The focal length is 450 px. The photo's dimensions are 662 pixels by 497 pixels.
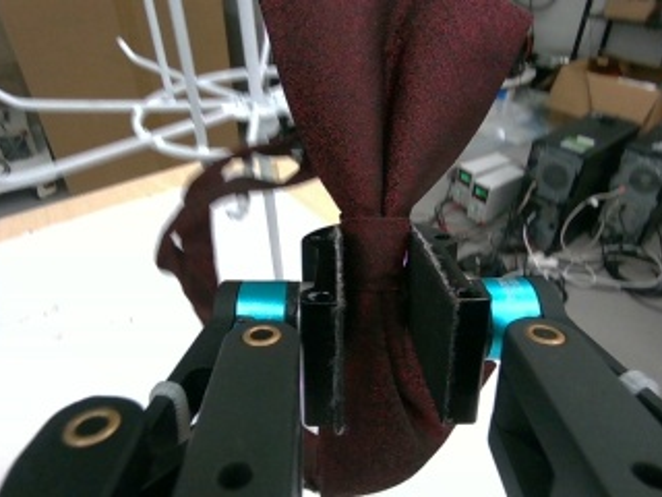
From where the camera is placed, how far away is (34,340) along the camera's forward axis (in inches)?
13.85

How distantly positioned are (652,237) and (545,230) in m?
0.416

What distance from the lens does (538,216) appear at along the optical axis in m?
1.494

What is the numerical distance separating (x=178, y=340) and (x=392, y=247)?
11.37 inches

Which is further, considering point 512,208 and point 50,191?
point 50,191

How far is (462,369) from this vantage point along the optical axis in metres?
0.080

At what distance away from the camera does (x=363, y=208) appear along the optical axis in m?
0.102

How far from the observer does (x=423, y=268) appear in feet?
0.306

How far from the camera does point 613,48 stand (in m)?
2.727

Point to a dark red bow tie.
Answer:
[377, 187]

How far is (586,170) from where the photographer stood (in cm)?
135.1

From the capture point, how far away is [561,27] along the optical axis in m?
2.918

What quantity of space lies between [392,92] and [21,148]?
224.6cm

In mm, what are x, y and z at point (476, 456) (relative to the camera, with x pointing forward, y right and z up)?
(273, 89, -127)

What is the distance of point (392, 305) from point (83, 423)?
6.7 centimetres

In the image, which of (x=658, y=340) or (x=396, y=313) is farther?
(x=658, y=340)

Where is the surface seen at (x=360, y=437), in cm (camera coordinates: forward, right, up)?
(10.9, 0.7, -4.6)

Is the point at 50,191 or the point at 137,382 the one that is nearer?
the point at 137,382
